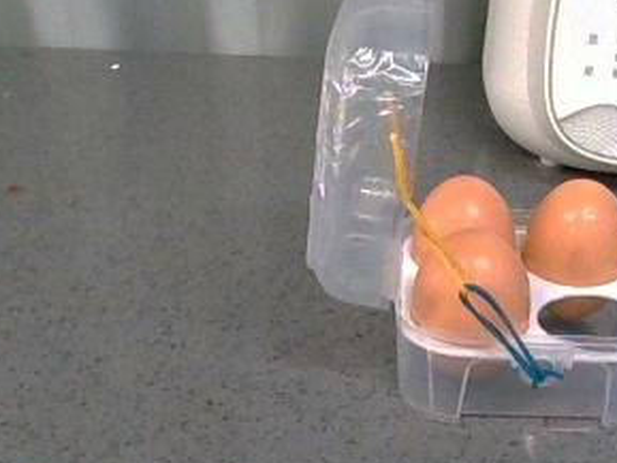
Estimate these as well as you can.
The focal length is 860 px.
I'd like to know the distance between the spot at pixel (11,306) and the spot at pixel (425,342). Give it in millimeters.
I'd say 192 millimeters.
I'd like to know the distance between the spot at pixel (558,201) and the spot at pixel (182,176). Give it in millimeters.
I'd say 250 millimeters.
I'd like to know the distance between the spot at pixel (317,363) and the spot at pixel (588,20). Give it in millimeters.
I'd say 235 millimeters.
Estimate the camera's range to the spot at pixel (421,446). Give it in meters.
Maybe 0.287 meters.
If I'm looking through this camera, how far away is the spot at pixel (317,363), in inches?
Around 13.1 inches.
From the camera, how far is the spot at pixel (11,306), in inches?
I'd estimate 15.1 inches.
